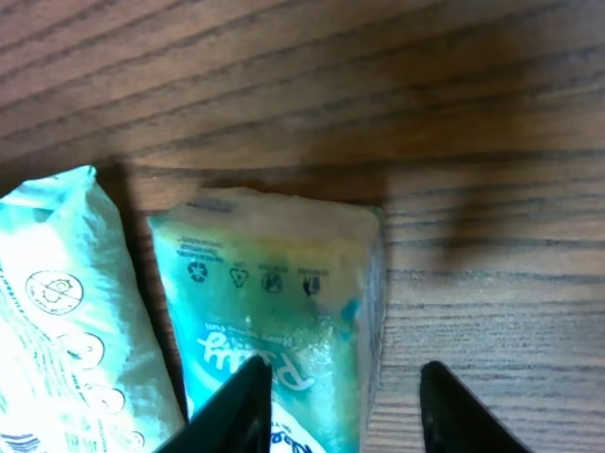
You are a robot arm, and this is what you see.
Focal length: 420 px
- What lateral offset separates the teal packet at (271,257) from the gripper's fingertips, in inches?
- 0.7 inches left
- In this image, how far are the gripper's fingertips from the tissue packet at (62,389), in inches?
- 3.9 inches
